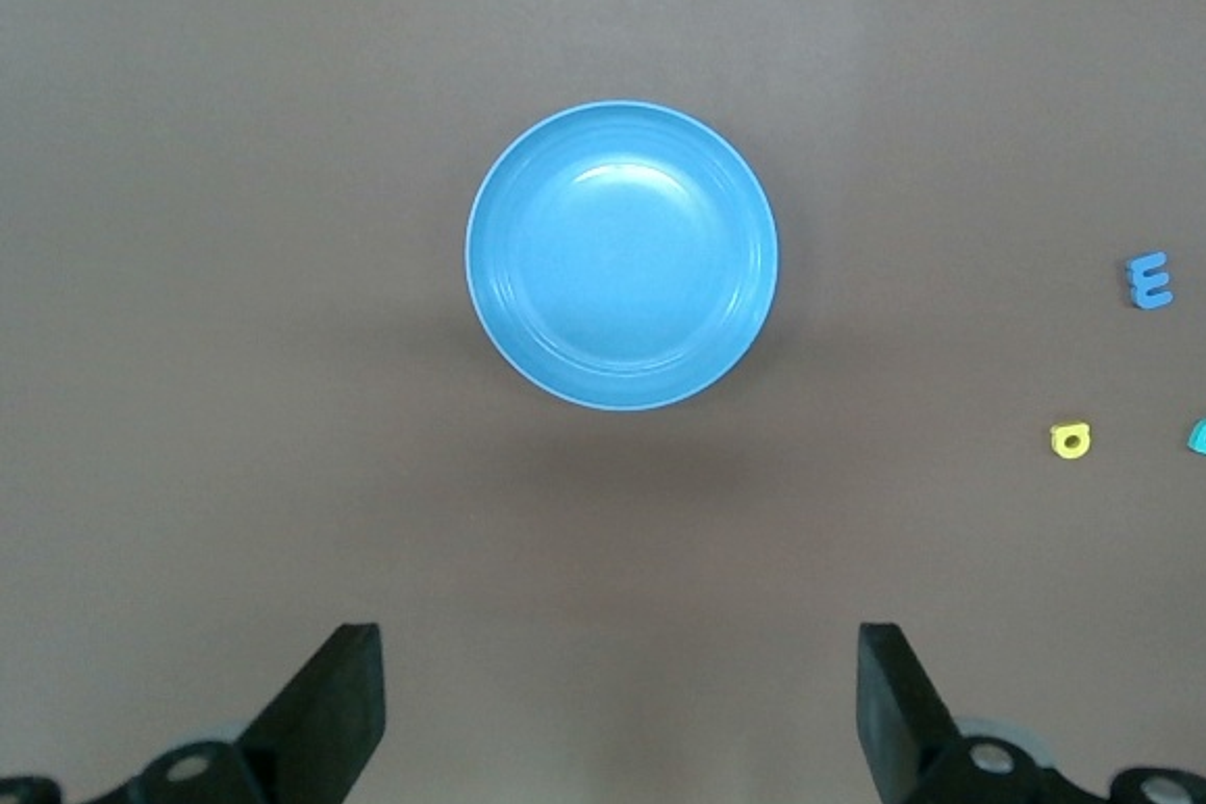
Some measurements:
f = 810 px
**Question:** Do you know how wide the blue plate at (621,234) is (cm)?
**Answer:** 19.6 cm

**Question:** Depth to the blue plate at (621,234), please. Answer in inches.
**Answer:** 20.6 in

